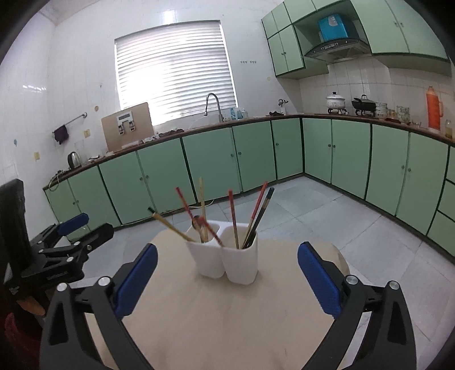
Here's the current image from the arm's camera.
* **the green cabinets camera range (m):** 1.79
